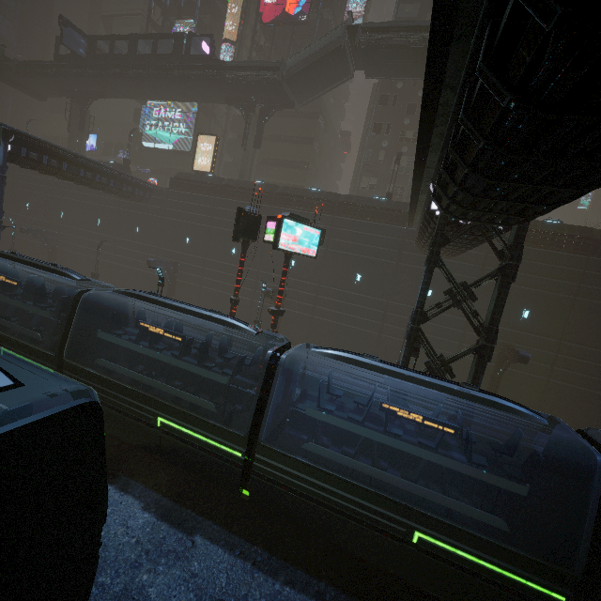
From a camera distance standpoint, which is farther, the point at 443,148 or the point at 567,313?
the point at 567,313

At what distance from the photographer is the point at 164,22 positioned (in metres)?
40.9

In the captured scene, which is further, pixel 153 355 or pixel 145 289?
pixel 145 289

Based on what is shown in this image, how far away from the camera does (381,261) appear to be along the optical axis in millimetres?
24578

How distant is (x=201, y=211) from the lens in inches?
1169

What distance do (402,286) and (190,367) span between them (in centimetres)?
1907

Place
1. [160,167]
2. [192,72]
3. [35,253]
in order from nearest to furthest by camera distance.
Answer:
[192,72], [35,253], [160,167]

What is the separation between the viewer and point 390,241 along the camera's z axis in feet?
79.7

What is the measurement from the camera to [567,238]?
2102 centimetres

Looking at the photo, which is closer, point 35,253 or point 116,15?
point 35,253

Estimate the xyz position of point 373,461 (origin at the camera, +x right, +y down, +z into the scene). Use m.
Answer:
(2.33, 5.15, 9.61)

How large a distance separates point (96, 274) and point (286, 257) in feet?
76.1

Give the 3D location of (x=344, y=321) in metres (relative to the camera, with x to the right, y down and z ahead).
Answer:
(3.75, 1.82, 25.83)

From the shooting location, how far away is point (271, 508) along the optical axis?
9141 mm

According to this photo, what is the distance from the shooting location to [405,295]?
24344 mm

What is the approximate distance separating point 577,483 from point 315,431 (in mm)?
6792

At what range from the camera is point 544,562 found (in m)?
6.79

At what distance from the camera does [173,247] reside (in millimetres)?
31250

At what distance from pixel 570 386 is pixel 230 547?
24.3m

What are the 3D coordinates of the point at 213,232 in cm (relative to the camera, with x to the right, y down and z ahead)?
(-850, -666, 2939)

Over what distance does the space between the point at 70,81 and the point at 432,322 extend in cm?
4984

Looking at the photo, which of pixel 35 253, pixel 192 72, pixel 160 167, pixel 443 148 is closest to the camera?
pixel 443 148

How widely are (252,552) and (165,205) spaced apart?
1209 inches
